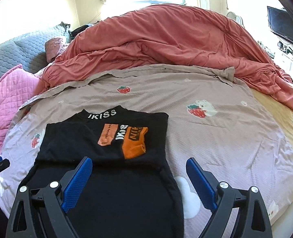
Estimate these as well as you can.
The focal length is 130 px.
Straight-line distance, the rumpled red duvet seen at (170, 46) to the black shirt seen at (108, 185)? Reply in plain English. Measured in 3D, the distance from the rumpled red duvet seen at (170, 46) to the black shirt seen at (108, 185) is 65.3 centimetres.
Straight-line distance, the pale sheet seen at (221, 137) to the spot at pixel (163, 106)? Reply in plain English. Measured in 3D, the distance from the pale sheet seen at (221, 137) to the spot at pixel (163, 106) is 20.2 centimetres.
Straight-line distance, the spot at pixel (151, 112) to the spot at pixel (68, 39)? Reply in plain English. Measured in 3D, the distance from the spot at pixel (151, 112) to the spot at pixel (68, 39) is 179.9 centimetres.
Straight-line distance, the spot at pixel (203, 211) to the spot at pixel (113, 48)? Reply in plain English. Measured in 3D, the distance from the spot at pixel (203, 211) to the spot at pixel (113, 48) is 72.2 centimetres.
